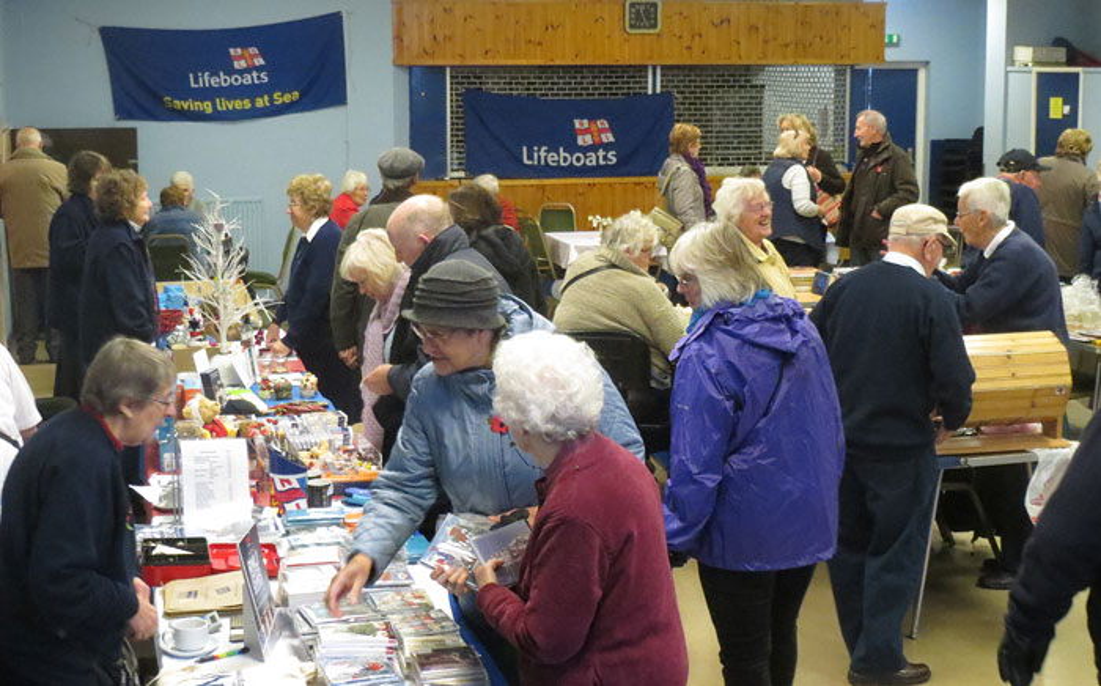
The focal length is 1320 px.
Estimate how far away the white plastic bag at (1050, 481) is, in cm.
427.0
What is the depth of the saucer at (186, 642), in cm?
311.9
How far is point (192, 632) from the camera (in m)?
3.119
